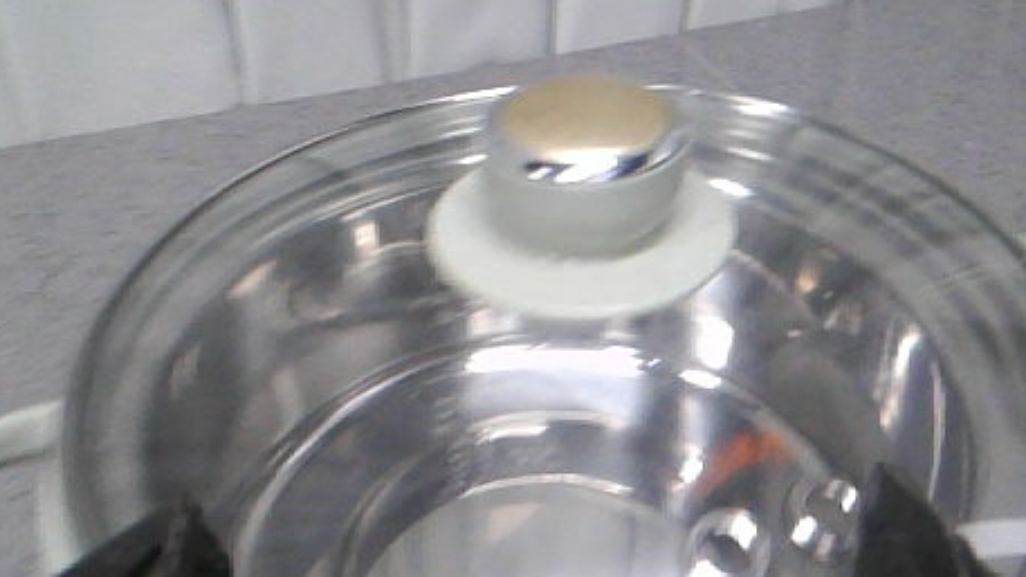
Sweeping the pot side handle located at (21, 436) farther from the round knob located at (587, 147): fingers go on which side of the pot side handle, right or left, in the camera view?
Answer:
right
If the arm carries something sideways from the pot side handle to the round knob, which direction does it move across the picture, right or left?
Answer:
right
